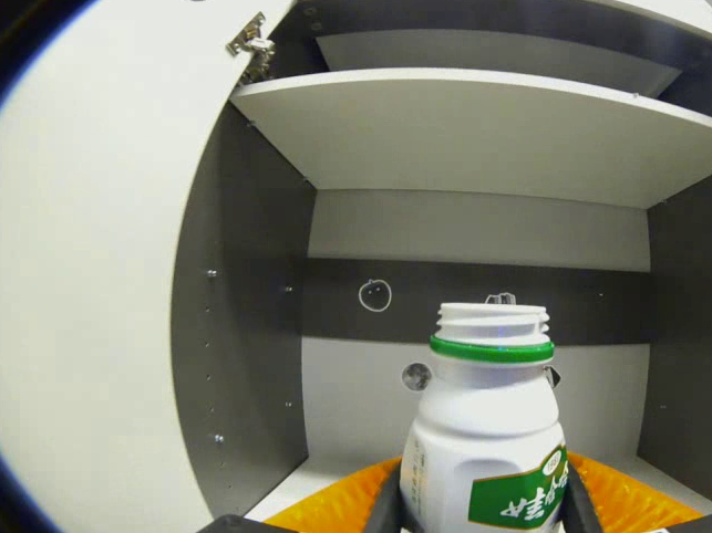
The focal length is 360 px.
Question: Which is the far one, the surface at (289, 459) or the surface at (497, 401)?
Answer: The surface at (289, 459).

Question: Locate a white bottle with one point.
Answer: (481, 473)

